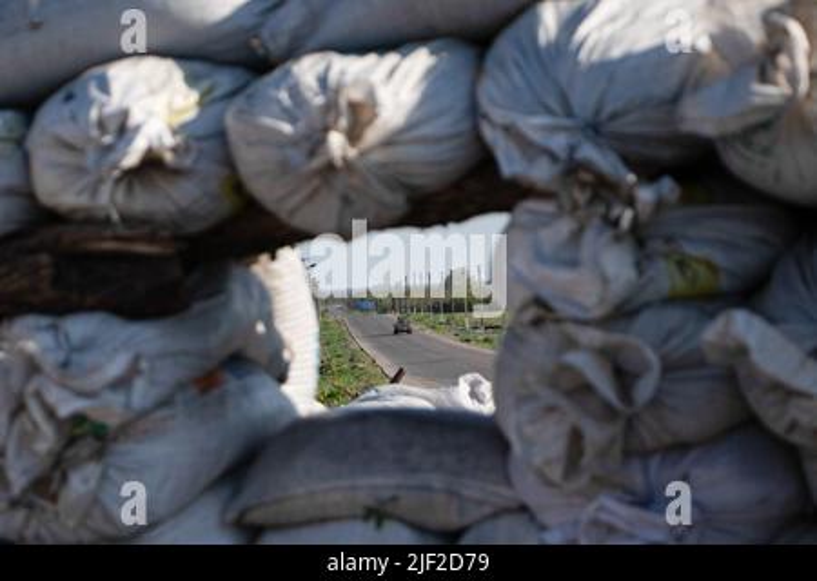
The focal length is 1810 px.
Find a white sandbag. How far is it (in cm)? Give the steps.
Pixel: (380, 471)
Endpoints: (246, 482), (503, 463)
Span in pixels = sqrt((503 - 246)^2 + (482 - 463)^2) = 258 px
Actual span ≈ 49.8 cm
Distance from the camera = focal length * actual span / span in pixels = 1810 * 49.8 / 258 = 349.4 cm
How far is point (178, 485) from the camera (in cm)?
349.6
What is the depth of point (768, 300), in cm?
333.7
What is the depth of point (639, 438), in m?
3.360
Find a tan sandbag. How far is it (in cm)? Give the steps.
Pixel: (610, 389)
Endpoints: (498, 405), (730, 373)
Span in pixels = sqrt((730 - 498)^2 + (405 - 373)^2) = 234 px
Actual span ≈ 43.4 cm
Distance from the camera = focal length * actual span / span in pixels = 1810 * 43.4 / 234 = 335.7 cm
